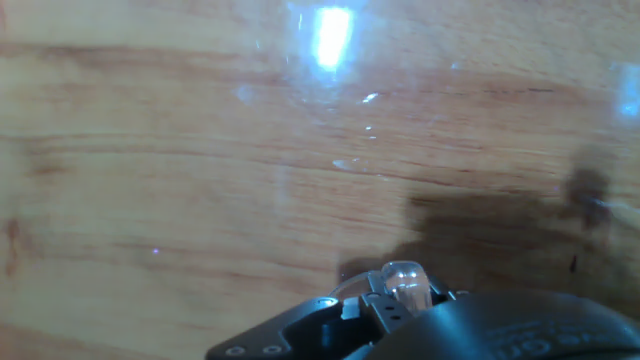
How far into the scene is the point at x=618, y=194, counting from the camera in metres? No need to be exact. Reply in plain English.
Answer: From where the picture was taken, the point at x=618, y=194 is about 0.33 m away.
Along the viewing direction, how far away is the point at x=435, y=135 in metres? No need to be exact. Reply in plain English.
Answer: The depth of the point at x=435, y=135 is 0.33 m.
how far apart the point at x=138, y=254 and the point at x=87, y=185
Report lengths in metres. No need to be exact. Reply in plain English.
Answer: The point at x=138, y=254 and the point at x=87, y=185 are 0.07 m apart.
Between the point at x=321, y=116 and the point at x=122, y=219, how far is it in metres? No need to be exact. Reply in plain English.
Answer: The vector from the point at x=122, y=219 to the point at x=321, y=116 has a length of 0.18 m.
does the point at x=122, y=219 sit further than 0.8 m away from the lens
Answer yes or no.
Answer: No
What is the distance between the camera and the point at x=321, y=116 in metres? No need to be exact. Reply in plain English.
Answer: Measured from the camera, the point at x=321, y=116 is 0.34 m away.
